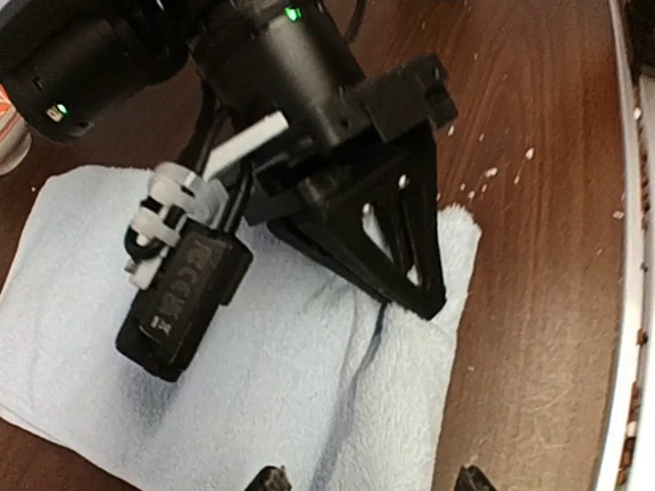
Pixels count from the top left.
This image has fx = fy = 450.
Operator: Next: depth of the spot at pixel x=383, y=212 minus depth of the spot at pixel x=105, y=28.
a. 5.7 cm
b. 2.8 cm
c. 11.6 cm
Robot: a.
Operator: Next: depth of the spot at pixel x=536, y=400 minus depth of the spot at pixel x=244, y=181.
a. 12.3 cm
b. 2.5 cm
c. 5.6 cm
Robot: b.
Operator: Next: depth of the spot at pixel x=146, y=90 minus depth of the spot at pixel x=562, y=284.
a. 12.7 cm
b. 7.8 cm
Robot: a.
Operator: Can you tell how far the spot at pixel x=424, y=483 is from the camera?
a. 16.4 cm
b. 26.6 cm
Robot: a.
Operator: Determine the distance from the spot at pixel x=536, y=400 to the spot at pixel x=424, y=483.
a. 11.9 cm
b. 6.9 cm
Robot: b.
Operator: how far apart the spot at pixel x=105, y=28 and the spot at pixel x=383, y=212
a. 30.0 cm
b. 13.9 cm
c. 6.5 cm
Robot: b.
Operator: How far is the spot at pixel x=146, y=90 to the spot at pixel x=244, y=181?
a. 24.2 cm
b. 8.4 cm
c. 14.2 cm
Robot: a.
